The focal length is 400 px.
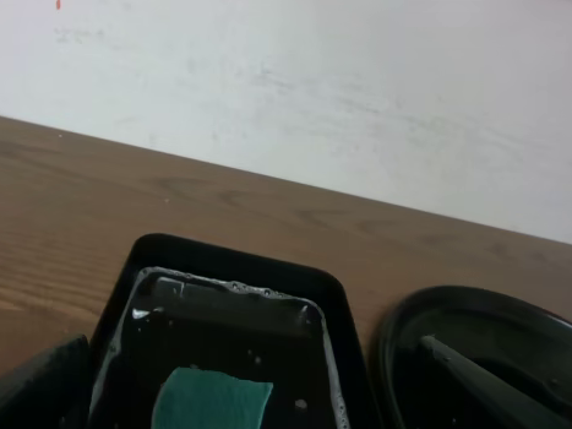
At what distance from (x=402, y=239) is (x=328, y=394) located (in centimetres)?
32.2

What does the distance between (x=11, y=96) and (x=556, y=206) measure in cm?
88.2

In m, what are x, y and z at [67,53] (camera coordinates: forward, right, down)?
(0.478, -0.276, -0.204)

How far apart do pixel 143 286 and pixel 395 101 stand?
44.3cm

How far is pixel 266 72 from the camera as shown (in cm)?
53.5

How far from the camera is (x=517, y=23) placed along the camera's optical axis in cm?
56.5

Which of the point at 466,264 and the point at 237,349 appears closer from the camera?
the point at 237,349

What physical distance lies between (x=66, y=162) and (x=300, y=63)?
12.84 inches

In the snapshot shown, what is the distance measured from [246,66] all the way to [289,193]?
0.184 metres

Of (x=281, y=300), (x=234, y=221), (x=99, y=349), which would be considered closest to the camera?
(x=99, y=349)

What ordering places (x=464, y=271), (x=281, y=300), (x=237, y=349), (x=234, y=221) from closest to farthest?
(x=237, y=349) → (x=281, y=300) → (x=234, y=221) → (x=464, y=271)

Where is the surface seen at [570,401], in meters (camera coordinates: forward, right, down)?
(0.377, 0.254, 0.168)

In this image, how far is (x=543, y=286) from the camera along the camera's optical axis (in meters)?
0.589

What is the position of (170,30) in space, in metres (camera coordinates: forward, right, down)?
(0.488, -0.145, -0.231)

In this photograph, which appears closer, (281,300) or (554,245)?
(281,300)

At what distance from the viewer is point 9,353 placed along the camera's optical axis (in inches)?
9.47

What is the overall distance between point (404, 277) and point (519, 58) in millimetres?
366

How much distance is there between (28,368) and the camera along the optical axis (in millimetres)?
69

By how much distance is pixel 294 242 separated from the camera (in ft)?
1.557

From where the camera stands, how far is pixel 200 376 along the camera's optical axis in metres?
0.240

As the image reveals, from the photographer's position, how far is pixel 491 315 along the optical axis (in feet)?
1.497

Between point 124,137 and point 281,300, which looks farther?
point 124,137

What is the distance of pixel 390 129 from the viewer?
0.609 m
